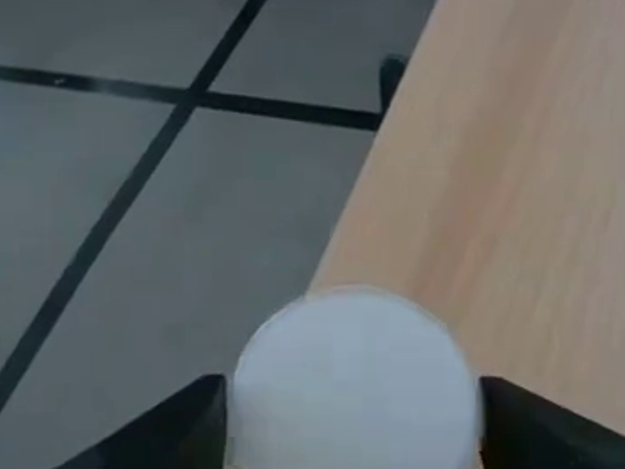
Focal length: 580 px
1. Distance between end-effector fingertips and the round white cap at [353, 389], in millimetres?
16 millimetres.
